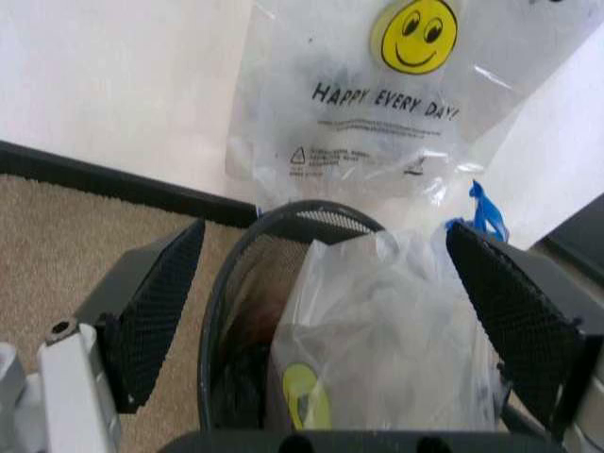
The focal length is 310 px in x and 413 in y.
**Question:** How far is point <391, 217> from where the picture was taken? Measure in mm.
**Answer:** Roughly 582 mm

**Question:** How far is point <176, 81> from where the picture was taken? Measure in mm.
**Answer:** Roughly 387 mm

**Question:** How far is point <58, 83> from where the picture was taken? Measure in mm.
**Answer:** Roughly 382 mm

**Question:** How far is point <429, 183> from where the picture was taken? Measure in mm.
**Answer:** Roughly 461 mm

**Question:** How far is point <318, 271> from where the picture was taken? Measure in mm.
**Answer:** Roughly 315 mm

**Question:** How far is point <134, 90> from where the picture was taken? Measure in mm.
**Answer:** Roughly 393 mm

